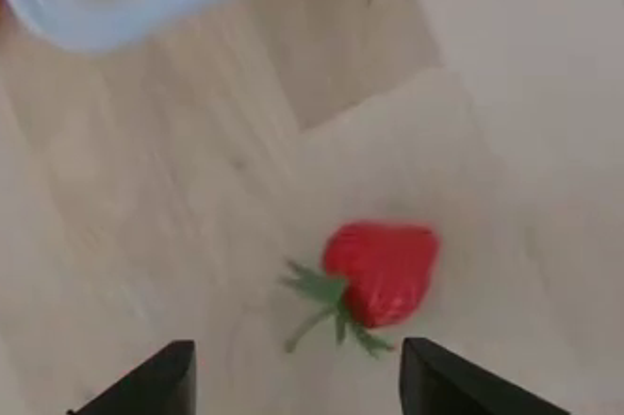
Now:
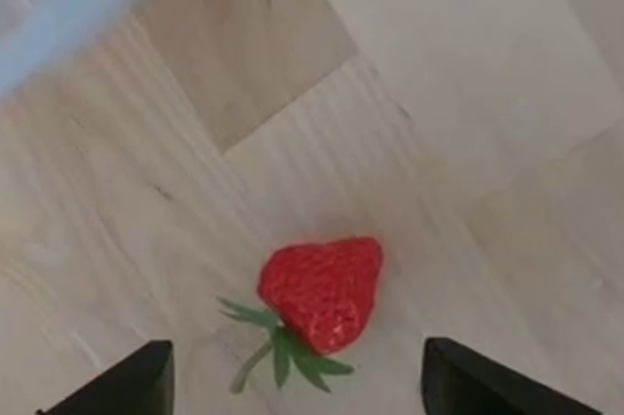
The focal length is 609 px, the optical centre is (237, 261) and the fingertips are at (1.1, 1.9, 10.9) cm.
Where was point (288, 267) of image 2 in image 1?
[354, 243]
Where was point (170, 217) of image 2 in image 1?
[239, 186]
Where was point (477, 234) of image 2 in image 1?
[527, 240]
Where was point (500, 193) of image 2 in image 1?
[553, 205]
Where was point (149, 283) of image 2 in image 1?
[208, 244]
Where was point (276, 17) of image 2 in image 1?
[373, 20]
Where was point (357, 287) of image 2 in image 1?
[415, 270]
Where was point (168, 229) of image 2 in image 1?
[235, 196]
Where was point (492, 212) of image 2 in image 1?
[544, 222]
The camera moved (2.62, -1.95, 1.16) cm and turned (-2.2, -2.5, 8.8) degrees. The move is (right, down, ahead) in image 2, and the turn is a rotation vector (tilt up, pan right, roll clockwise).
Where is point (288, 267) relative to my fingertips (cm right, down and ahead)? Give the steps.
In image 1: (354, 243)
Lens distortion: small
Corrected for the turn = (354, 243) rotated by (2.2, 2.5, -8.8) degrees = (376, 199)
Shift in x = 376 - 288 = 88 px
Pixels from centre = 376 - 237 = 139 px
Depth = (focal length · move right - pixels from centre · move ahead) / shift = (609 · 2.62 - 139 · 1.16) / 88 = (1595.58 - 161.24) / 88 = 1434.34 / 88 = 16.3 cm
Right of the camera = (x - centre x) · depth / focal length = (288 - 237) · 16.3 / 609 = 1.4 cm
Down from the camera = (y - centre y) · depth / focal length = (267 - 261) · 16.3 / 609 = 0.2 cm
Offset = (right, down, depth) - fingertips = (1.4, 0.2, 16.3) - (1.1, 1.9, 10.9) = (0.3, -1.7, 5.4) cm
If I closed now, would that point be between the fingertips? no
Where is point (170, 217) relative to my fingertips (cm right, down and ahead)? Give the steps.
In image 1: (239, 186)
Lens distortion: small
Corrected for the turn = (239, 186) rotated by (2.2, 2.5, -8.8) degrees = (252, 161)
Shift in x = 252 - 170 = 82 px
Pixels from centre = 252 - 237 = 15 px
Depth = (focal length · move right - pixels from centre · move ahead) / shift = (609 · 2.62 - 15 · 1.16) / 82 = (1595.58 - 17.4) / 82 = 1578.18 / 82 = 19.2 cm
Right of the camera = (x - centre x) · depth / focal length = (170 - 237) · 19.2 / 609 = -2.1 cm
Down from the camera = (y - centre y) · depth / focal length = (217 - 261) · 19.2 / 609 = -1.4 cm
Offset = (right, down, depth) - fingertips = (-2.1, -1.4, 19.2) - (1.1, 1.9, 10.9) = (-3.2, -3.3, 8.3) cm
If I closed now, would that point be between the fingertips? no
